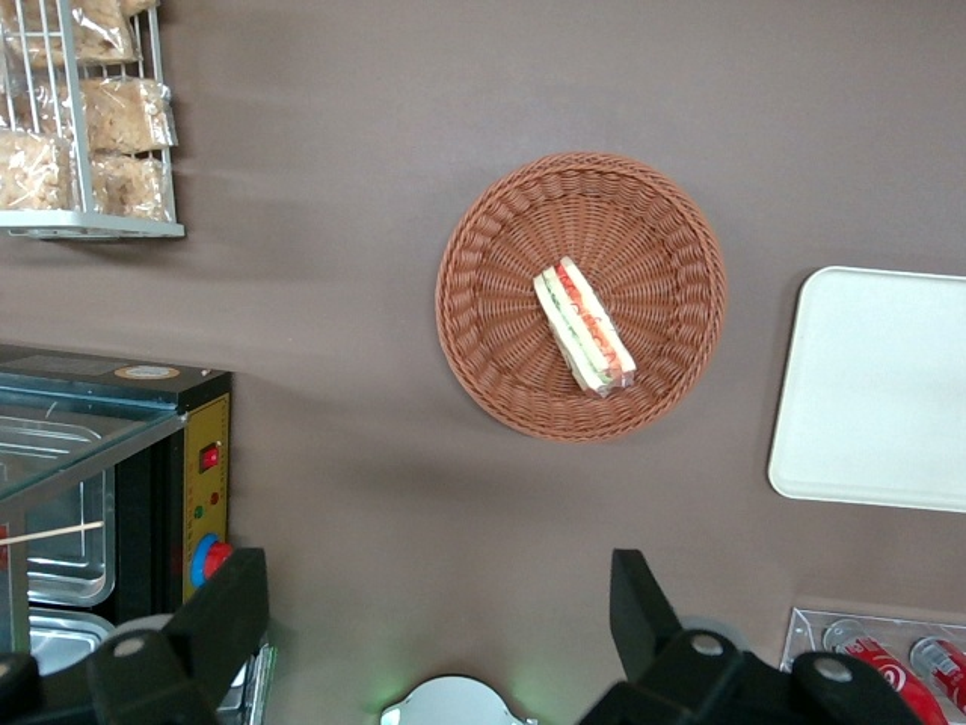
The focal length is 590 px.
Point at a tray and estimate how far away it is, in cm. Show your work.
Pixel: (874, 385)
Edge pixels: (865, 503), (884, 270)
Size in pixels = √((884 - 865)² + (503 - 270)²) = 234 px
Actual size ≈ 26.9 cm
Depth = focal length × actual size / size in pixels = 590 × 26.9 / 234 = 67.8 cm
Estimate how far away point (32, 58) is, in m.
0.555
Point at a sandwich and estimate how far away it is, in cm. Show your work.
Pixel: (583, 327)
Edge pixels: (559, 342), (607, 316)
Size in pixels = √((607 - 559)² + (342 - 316)²) = 55 px
Actual size ≈ 5.2 cm
Depth = focal length × actual size / size in pixels = 590 × 5.2 / 55 = 55.8 cm
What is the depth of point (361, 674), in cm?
74.5
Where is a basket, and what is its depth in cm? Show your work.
Pixel: (500, 354)
Edge pixels: (475, 402), (683, 193)
Size in pixels = √((683 - 475)² + (402 - 193)²) = 295 px
Actual size ≈ 29.5 cm
Depth = focal length × actual size / size in pixels = 590 × 29.5 / 295 = 59.0 cm
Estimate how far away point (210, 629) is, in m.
0.118
